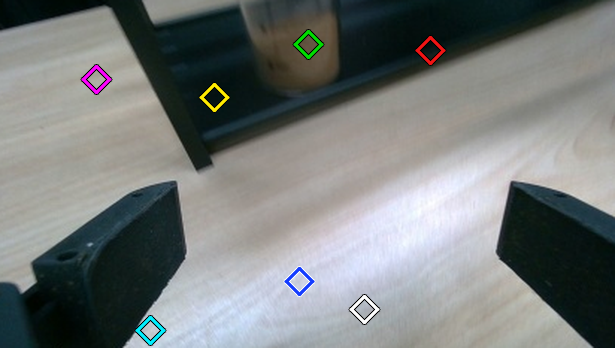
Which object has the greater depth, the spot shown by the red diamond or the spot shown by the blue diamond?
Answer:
The spot shown by the red diamond
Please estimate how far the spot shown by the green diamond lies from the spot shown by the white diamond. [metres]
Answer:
0.197m
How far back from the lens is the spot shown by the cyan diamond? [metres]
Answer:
0.170m
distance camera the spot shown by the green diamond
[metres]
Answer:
0.257m
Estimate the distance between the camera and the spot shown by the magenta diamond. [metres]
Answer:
0.342m
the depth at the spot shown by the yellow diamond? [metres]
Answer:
0.282m
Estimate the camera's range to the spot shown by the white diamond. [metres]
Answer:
0.171m
